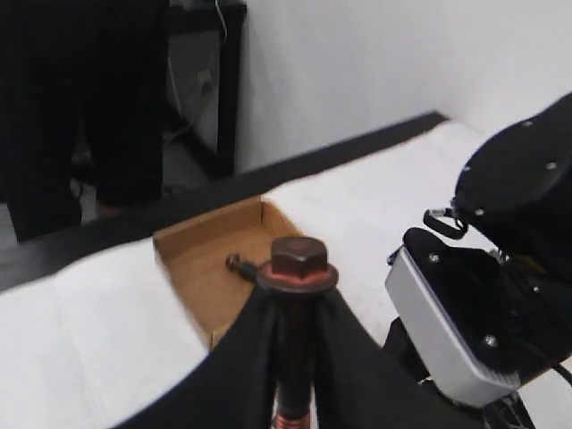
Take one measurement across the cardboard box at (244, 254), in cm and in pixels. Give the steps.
Real size ~ 16.2 cm
Edges: (177, 294), (293, 226)
Apparent size = sqrt((293 - 177)**2 + (294 - 226)**2) = 134 px
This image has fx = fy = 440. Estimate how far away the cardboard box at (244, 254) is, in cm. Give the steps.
Distance = focal length * real size / apparent size = 440 * 16.2 / 134 = 53.2 cm
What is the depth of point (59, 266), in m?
0.531
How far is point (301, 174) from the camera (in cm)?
72.6
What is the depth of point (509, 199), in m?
0.188
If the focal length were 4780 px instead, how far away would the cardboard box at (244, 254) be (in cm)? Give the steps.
Distance = focal length * real size / apparent size = 4780 * 16.2 / 134 = 577.9 cm
